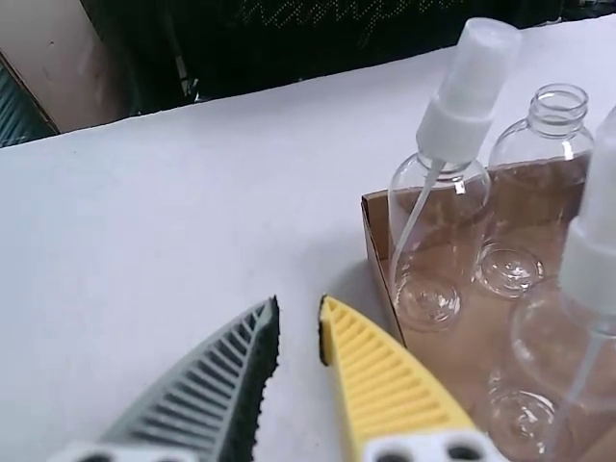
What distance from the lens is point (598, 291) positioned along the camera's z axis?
9.6 cm

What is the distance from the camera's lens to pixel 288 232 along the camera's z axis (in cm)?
28.7

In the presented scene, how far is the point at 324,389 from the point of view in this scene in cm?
21.4

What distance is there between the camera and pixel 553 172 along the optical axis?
17.3 centimetres

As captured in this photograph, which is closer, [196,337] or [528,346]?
[528,346]

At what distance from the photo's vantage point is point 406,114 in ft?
1.16

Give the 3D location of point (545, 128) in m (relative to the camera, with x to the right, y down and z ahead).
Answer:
(0.086, -0.038, 0.161)

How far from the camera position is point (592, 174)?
0.09m

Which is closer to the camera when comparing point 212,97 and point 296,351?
point 296,351

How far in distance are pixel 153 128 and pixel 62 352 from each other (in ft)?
0.70

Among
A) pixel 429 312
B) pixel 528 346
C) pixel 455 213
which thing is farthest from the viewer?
pixel 429 312

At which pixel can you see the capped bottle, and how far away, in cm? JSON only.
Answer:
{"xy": [443, 192], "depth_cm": 15.8}

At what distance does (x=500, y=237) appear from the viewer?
0.764ft

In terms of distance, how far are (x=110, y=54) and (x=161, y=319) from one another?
1.13 metres

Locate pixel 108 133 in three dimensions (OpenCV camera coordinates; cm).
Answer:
(-18.3, -9.0, 39.7)

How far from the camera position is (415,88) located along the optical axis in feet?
1.23

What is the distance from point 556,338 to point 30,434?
24.5cm

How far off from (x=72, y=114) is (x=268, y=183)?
787mm
